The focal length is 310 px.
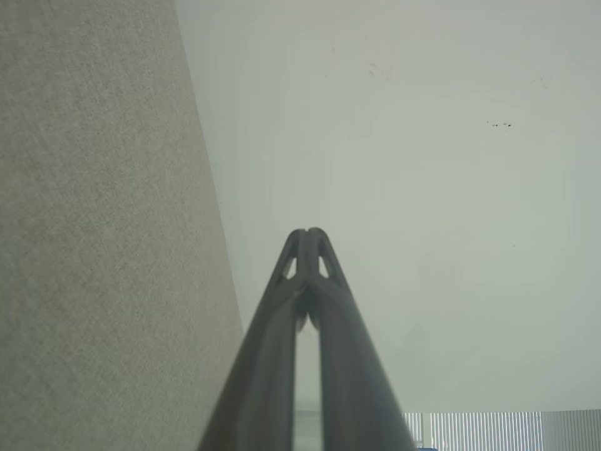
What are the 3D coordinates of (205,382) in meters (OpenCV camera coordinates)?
(-0.113, 0.187, 0.374)

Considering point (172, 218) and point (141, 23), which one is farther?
point (172, 218)

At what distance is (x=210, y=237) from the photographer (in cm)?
39.7

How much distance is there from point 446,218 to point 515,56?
338 mm

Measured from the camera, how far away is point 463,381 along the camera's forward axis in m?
0.963

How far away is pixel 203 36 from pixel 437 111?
1.385 feet

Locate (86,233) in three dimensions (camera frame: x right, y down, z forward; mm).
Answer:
(-128, 5, 187)

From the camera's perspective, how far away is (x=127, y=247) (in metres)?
0.226

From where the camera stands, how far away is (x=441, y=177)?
61.9 cm

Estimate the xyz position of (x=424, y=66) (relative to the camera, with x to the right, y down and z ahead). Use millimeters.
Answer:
(212, -272, 501)

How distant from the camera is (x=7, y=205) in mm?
141

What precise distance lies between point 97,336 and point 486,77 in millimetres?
638

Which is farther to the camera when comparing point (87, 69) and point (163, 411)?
point (163, 411)

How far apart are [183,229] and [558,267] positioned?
35.40 inches

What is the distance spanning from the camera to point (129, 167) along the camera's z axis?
0.228m

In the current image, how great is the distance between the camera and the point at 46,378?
16.3 cm

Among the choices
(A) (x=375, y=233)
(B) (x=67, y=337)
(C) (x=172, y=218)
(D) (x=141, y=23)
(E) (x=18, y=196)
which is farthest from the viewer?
(A) (x=375, y=233)

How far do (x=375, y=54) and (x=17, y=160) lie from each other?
50.2cm

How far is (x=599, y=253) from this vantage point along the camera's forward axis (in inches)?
27.97

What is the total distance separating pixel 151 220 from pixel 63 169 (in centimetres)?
9.1

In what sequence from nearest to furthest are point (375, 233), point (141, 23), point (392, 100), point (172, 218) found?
1. point (141, 23)
2. point (172, 218)
3. point (392, 100)
4. point (375, 233)

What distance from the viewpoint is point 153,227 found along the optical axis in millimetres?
259

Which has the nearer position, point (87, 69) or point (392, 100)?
point (87, 69)
